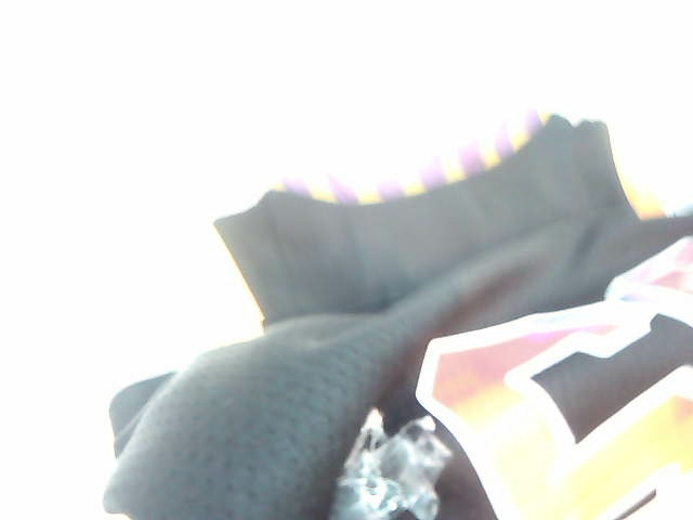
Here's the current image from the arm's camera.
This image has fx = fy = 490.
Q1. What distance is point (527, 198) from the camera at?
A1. approx. 28.8cm

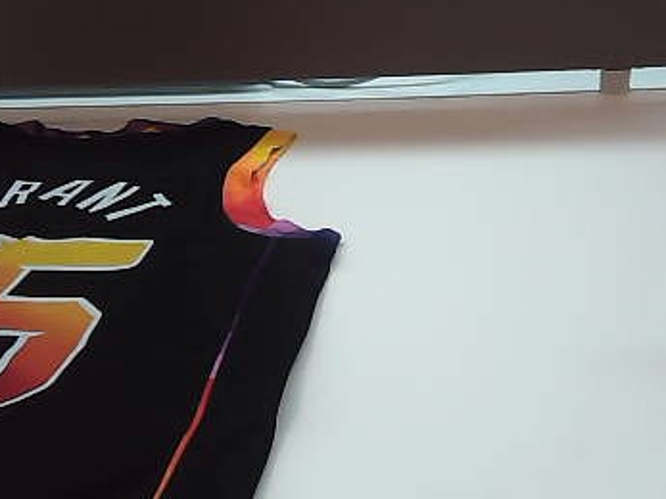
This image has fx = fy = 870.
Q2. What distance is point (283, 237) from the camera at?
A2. approx. 52.5cm

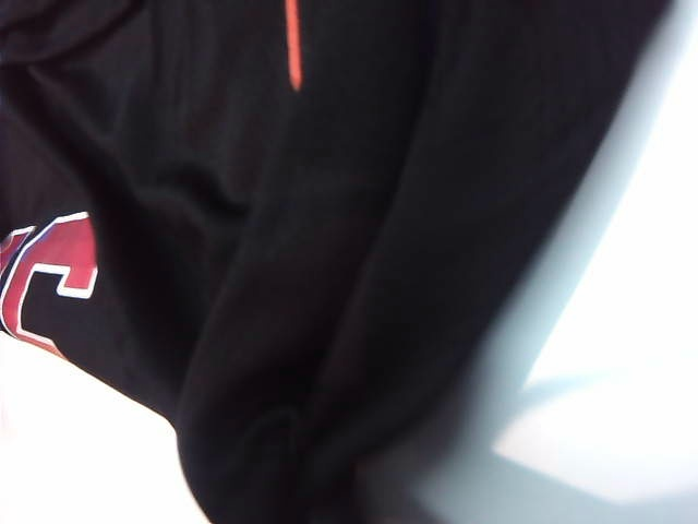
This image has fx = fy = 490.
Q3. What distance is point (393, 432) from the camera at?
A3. approx. 11.7cm

